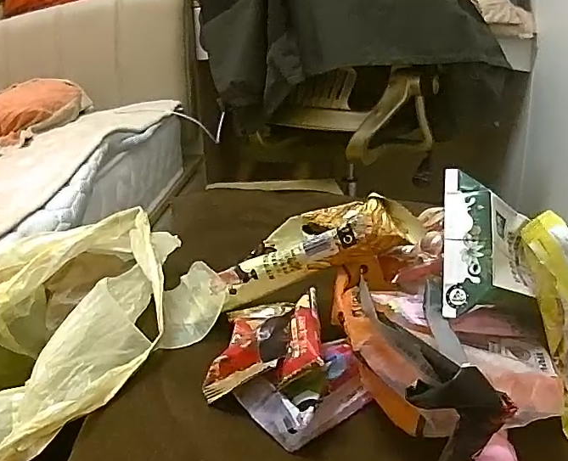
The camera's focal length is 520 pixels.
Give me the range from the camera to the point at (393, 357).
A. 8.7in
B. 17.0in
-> A
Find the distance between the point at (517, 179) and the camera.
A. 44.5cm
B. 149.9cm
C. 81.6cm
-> B
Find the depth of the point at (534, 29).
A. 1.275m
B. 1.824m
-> A
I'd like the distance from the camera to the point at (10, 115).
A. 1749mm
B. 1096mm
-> B
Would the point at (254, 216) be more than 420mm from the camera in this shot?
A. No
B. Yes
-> B
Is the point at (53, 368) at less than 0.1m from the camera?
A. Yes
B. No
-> B
